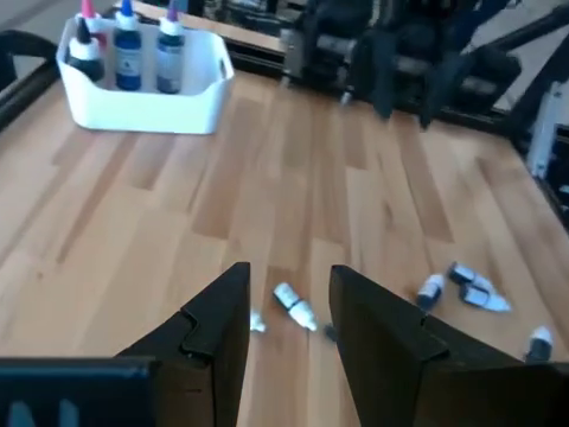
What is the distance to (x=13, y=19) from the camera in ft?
7.351

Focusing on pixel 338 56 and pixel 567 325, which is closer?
pixel 338 56

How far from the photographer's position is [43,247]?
1.076 ft

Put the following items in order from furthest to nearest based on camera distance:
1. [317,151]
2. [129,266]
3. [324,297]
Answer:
[317,151]
[324,297]
[129,266]

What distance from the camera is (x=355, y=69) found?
0.370 meters

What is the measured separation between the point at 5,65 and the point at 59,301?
0.382 m

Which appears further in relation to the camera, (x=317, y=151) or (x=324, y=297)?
(x=317, y=151)

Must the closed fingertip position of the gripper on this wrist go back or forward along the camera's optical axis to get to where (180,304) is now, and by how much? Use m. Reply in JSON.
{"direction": "forward", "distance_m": 0.216}

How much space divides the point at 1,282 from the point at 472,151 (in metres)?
0.667

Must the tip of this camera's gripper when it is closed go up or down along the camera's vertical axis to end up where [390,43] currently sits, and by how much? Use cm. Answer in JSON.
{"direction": "up", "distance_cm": 16.7}

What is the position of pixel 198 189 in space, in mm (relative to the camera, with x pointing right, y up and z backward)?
(-98, 27, -432)

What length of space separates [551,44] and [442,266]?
0.431 meters

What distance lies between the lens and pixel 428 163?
1.951 ft

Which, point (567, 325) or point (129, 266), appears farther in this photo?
point (567, 325)

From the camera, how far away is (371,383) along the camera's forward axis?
80mm

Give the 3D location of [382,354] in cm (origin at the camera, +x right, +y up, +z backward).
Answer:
(1.9, -2.7, -7.5)

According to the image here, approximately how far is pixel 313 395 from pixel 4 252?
0.287m

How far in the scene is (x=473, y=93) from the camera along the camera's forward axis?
0.376m

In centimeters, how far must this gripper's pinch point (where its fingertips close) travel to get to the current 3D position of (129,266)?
27.2

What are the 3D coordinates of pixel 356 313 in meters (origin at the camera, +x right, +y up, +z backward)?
(0.016, -0.022, -0.087)

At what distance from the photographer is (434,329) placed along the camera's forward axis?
7.1 cm

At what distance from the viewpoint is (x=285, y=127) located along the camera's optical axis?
0.566 metres

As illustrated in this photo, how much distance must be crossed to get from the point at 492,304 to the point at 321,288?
0.179 metres

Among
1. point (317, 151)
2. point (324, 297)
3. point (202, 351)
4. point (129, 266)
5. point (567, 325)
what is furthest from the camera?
point (317, 151)

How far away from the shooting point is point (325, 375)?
1.033 ft

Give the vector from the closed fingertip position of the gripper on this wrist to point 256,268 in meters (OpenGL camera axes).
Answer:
(-0.031, -0.034, -0.264)

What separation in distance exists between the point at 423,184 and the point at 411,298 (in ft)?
0.685
